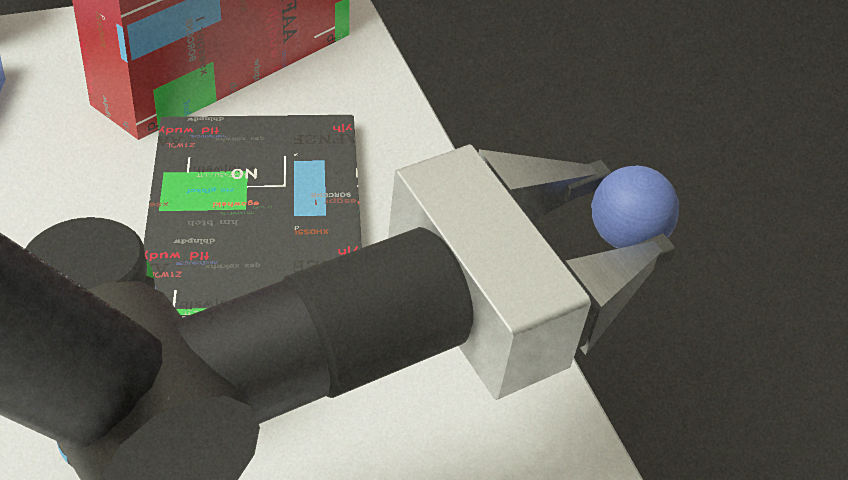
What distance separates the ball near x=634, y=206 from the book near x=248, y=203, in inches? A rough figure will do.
13 inches.
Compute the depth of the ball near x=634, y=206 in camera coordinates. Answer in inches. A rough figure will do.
22 inches.
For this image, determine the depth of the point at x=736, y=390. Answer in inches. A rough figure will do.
74 inches.
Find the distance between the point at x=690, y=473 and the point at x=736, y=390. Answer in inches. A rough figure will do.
7 inches.
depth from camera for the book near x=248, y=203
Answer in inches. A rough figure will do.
32 inches.
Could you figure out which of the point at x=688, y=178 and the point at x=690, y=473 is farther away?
The point at x=688, y=178.
